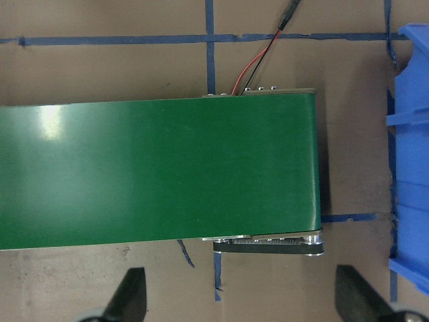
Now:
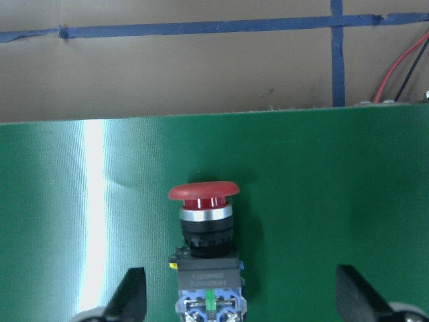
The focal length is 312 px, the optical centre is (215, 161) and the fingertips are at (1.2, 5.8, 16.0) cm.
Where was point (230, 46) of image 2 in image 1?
[140, 53]
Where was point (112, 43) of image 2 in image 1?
[57, 50]
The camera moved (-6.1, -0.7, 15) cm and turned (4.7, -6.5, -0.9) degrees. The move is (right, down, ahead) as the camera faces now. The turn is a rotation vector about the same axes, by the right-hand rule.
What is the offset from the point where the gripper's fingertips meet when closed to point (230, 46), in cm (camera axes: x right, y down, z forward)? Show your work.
Match in image 1: (140, 53)
Lens distortion: small
With the camera's turn undone = (140, 53) rotated by (-4.7, 6.5, 0.9) degrees = (179, 82)
Disparity in x = 179 - 230 = -51 px
Pixels from centre = 179 - 215 = -36 px
Depth = (focal length * move right - pixels from centre * move ahead) / disparity = (312 * (-6.1) - (-36) * 15) / (-51) = (-1903.2 - (-540)) / (-51) = -1363.2 / (-51) = 26.7 cm
Right of the camera = (x - centre x) * depth / focal length = (230 - 215) * 26.7 / 312 = 1.3 cm
Down from the camera = (y - centre y) * depth / focal length = (46 - 161) * 26.7 / 312 = -9.8 cm
Offset = (right, down, depth) - fingertips = (1.3, -9.8, 26.7) - (1.2, 5.8, 16.0) = (0.1, -15.6, 10.7) cm
If I closed now, would that point be between the fingertips? no
